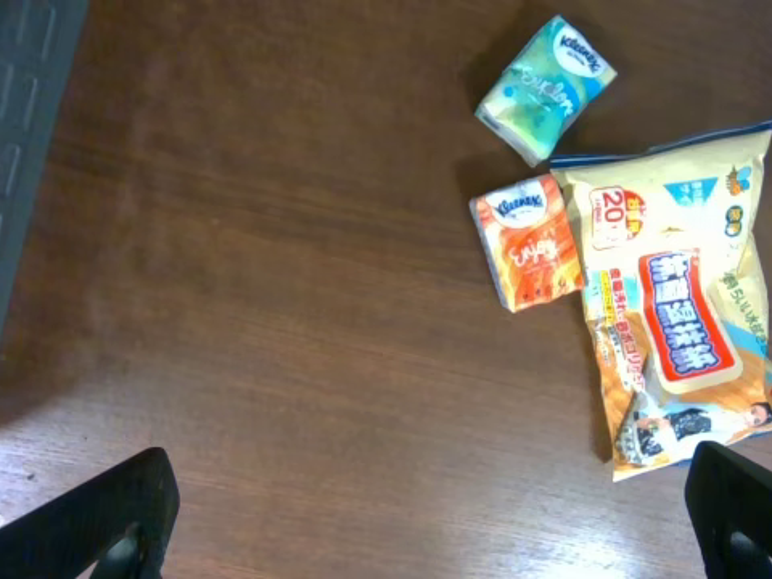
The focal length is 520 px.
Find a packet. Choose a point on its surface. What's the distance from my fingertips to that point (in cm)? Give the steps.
Where the fingertips would meet: at (431, 475), depth ≈ 9.5 cm
Packet: at (661, 203), depth ≈ 32.4 cm
Ahead = object depth - fingertip depth = 32.4 - 9.5 = 22.9 cm
Right of the fingertips ≈ 14.1 cm
Down from the fingertips ≈ -8.8 cm
Straight-line distance = √(ahead² + right² + down²) = √(22.9² + 14.1² + (-8.8)²) = 28.3 cm
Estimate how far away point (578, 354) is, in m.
0.359
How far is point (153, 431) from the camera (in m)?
0.332
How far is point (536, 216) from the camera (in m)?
0.319
